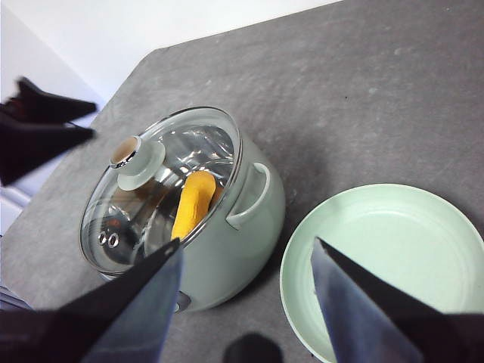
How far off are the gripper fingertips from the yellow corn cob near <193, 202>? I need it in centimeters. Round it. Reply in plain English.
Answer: The gap between the jaw tips and the yellow corn cob near <193, 202> is about 32 centimeters.
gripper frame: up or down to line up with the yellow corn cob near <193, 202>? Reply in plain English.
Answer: For pointing at the yellow corn cob near <193, 202>, the required vertical shift in the gripper frame is down.
